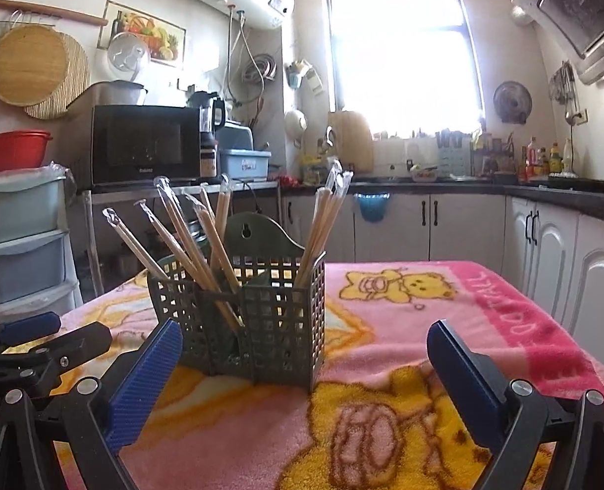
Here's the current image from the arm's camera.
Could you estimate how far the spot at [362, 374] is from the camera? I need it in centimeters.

28.0 cm

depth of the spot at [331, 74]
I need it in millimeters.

2065 mm

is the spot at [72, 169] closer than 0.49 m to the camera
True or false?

false

